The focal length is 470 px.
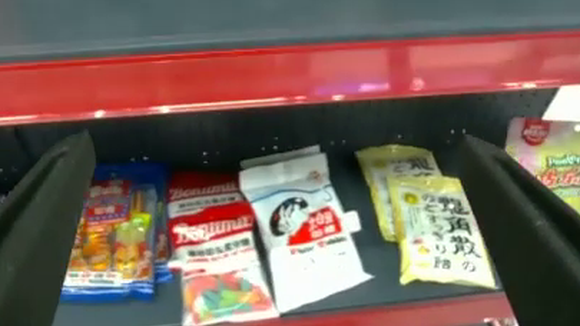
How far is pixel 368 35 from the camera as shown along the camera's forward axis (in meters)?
0.332

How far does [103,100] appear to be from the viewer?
306 millimetres

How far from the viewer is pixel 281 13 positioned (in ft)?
1.149

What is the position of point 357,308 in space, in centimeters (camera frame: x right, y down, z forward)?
(8.9, 19.7, 64.3)

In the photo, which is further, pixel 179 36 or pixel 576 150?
pixel 576 150

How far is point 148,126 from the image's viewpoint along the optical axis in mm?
718

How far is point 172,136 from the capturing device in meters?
0.740

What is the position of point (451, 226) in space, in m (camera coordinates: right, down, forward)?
(0.236, 0.095, 0.721)

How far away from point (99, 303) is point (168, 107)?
0.400 metres

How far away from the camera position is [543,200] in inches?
4.10

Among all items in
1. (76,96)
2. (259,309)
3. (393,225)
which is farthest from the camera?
(393,225)

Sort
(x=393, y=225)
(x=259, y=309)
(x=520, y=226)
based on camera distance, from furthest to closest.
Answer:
(x=393, y=225)
(x=259, y=309)
(x=520, y=226)

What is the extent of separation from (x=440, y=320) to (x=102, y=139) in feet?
1.870

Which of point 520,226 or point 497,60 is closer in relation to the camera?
point 520,226

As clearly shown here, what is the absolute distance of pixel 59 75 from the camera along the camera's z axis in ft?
0.972

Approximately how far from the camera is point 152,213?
680mm

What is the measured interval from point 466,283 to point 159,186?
468 millimetres

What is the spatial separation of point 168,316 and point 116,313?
0.068 metres

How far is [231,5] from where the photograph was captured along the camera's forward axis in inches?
14.11

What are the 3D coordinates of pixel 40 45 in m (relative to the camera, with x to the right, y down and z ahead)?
(-0.169, -0.080, 0.303)

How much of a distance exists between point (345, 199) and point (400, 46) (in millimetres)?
457

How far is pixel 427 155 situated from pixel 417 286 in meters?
0.256

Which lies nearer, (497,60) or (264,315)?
(497,60)
